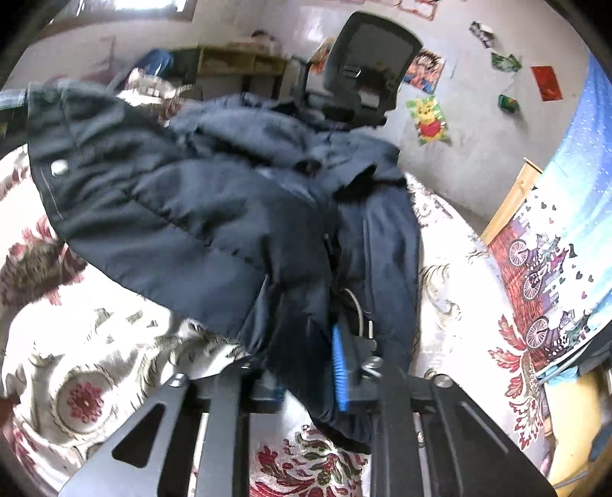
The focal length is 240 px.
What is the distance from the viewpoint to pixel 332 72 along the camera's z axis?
790mm

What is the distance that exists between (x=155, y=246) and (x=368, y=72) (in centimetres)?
115.7

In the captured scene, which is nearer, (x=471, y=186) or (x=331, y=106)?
(x=331, y=106)

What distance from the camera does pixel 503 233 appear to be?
0.71 m

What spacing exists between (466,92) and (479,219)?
3.700 ft

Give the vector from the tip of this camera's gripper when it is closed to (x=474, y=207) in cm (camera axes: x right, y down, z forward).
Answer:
(152.6, -48.2, 161.9)

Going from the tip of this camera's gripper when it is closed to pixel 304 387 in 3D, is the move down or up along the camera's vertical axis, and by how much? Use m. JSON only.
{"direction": "down", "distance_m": 0.019}

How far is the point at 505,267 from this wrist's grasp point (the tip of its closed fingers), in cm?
94.5

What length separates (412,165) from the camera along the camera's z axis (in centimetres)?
174.1

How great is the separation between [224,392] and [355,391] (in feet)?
0.14

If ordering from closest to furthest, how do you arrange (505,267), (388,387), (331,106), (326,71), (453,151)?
(388,387) → (505,267) → (326,71) → (331,106) → (453,151)

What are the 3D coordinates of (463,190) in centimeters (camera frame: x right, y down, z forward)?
(135.8, -57.9, 170.1)

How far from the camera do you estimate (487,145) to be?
1362mm

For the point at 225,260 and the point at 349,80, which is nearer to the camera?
the point at 225,260

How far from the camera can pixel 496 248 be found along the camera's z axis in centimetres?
74.3

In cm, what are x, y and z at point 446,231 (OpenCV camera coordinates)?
(19.5, -3.4, 29.3)

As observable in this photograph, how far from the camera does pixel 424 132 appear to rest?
152.9 centimetres

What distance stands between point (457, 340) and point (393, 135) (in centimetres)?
186.3

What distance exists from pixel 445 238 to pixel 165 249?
1.050 ft

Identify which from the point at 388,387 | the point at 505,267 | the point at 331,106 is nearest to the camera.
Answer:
the point at 388,387

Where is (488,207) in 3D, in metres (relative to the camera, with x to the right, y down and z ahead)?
(1.668, -0.449, 1.688)

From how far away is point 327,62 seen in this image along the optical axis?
756 mm

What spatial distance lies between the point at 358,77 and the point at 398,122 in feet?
3.00

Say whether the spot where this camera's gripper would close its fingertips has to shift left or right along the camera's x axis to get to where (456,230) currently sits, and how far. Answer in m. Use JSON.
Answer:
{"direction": "right", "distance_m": 0.212}

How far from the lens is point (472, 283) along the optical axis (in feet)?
0.77

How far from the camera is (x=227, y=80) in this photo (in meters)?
1.40

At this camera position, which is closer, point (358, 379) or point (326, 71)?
point (358, 379)
